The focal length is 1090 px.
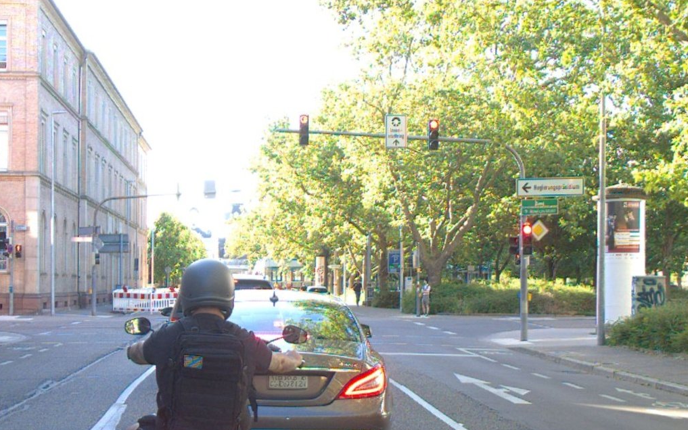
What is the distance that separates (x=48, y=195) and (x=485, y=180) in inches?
1036

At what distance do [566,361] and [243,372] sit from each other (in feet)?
64.9

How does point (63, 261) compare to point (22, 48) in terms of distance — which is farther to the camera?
point (63, 261)

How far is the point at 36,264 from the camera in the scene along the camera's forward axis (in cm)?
4718

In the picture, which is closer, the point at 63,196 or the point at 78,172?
the point at 63,196

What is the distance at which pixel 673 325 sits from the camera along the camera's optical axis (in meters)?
23.6

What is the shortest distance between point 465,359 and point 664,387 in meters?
5.88

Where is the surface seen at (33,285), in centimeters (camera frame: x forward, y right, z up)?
(4711, -1366, -295)

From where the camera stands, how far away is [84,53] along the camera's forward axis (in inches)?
2340

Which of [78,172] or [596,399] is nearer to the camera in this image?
[596,399]

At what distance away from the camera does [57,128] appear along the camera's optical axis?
52710 mm

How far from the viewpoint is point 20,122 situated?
47.5 m

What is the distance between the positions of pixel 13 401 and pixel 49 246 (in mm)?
37189

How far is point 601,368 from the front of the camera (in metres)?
21.4

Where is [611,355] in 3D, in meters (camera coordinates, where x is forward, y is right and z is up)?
(23.64, 5.67, -2.86)

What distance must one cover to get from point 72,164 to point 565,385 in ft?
144

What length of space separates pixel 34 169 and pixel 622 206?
26197mm

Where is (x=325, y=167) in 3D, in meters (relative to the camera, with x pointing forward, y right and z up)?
(70.60, -1.19, 2.92)

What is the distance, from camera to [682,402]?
50.3ft

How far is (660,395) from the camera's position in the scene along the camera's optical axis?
1656cm

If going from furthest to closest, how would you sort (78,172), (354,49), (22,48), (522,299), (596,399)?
1. (78,172)
2. (522,299)
3. (22,48)
4. (354,49)
5. (596,399)

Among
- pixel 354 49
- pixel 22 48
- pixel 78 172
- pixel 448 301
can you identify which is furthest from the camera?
pixel 78 172

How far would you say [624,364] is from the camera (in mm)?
21134
